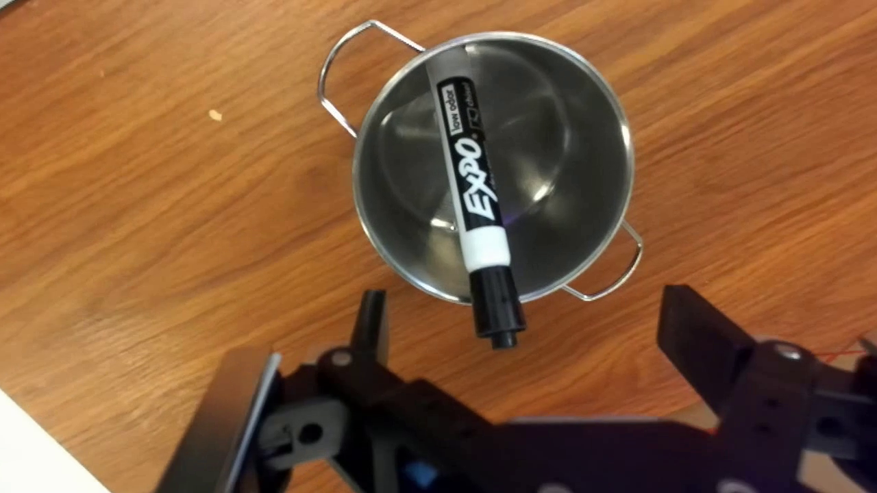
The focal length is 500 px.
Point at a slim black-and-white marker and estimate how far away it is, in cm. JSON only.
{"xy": [501, 322], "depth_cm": 15.4}
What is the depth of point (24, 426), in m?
0.271
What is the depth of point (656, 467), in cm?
8.6
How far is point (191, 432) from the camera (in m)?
0.091
